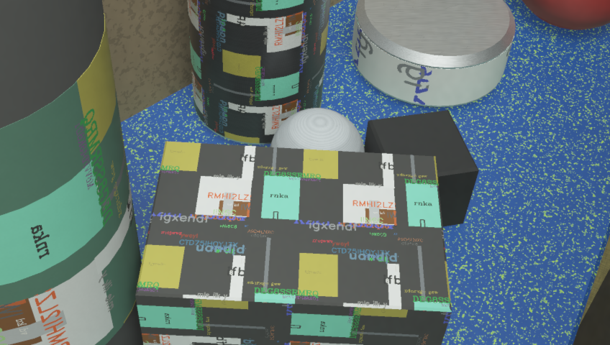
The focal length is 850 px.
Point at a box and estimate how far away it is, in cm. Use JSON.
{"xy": [293, 249], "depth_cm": 30.3}
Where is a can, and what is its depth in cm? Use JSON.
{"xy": [433, 48], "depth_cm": 42.7}
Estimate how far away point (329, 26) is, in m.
0.491
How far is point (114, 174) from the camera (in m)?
0.259
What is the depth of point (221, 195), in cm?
31.9
